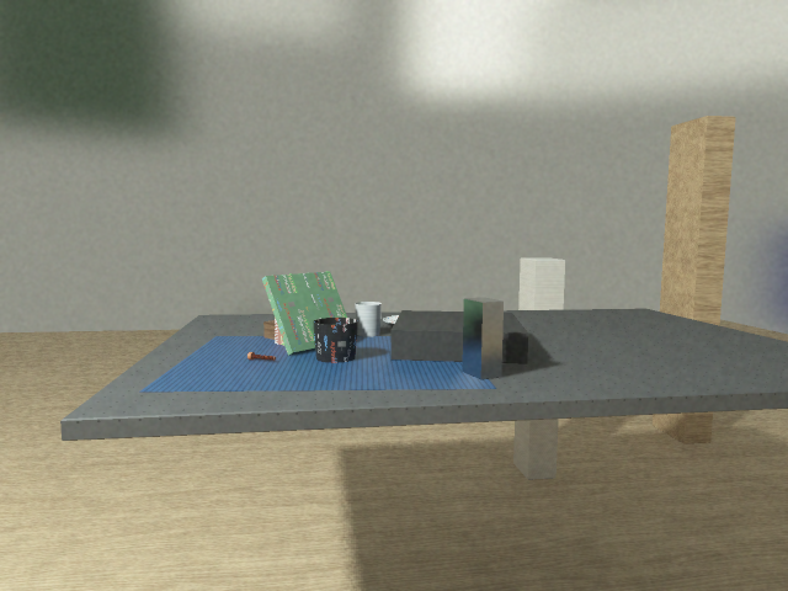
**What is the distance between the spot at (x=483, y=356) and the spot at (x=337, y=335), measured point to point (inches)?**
Approximately 10.6 inches

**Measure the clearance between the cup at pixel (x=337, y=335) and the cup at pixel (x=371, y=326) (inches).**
Approximately 7.0 inches

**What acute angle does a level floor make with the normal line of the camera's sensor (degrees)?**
Approximately 7°

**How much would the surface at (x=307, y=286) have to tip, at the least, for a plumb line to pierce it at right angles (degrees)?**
Approximately 61°

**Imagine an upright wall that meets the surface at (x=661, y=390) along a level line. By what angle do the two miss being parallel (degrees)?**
Approximately 88°

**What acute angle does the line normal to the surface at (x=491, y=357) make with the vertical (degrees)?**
Approximately 90°

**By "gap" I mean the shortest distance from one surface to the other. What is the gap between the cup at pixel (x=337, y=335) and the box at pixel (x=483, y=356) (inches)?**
Approximately 8.1 inches

